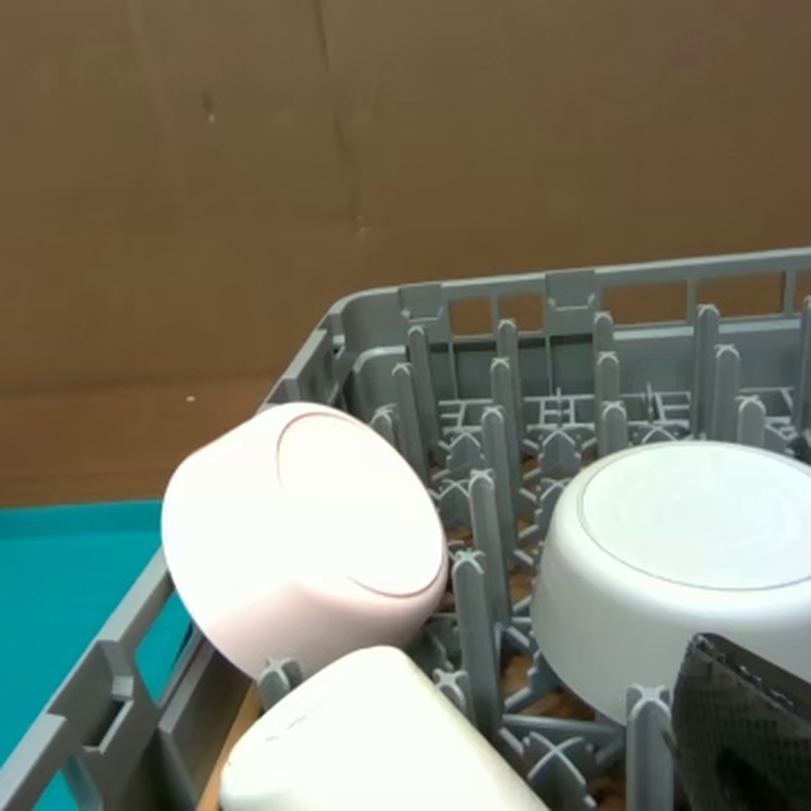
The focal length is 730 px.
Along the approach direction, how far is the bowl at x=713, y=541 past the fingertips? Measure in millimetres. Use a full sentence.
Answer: Along the gripper's pointing direction, the bowl at x=713, y=541 lies ahead of the fingertips by 116 mm.
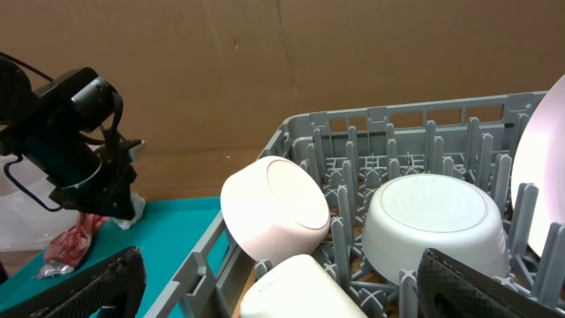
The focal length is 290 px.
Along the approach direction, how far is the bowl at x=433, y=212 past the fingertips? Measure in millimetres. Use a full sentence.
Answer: Along the gripper's pointing direction, the bowl at x=433, y=212 lies ahead of the fingertips by 117 mm.
